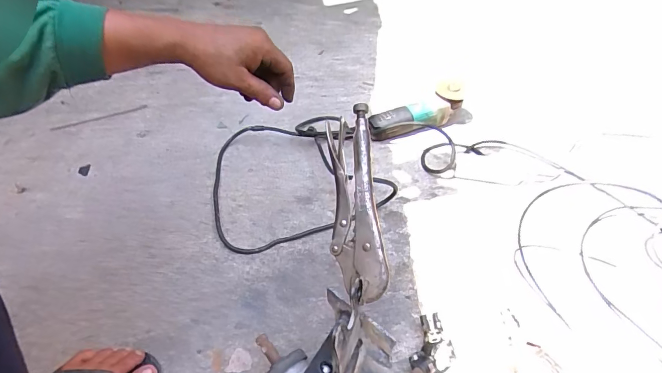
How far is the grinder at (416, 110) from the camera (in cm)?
92.3
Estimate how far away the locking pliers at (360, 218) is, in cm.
42.8
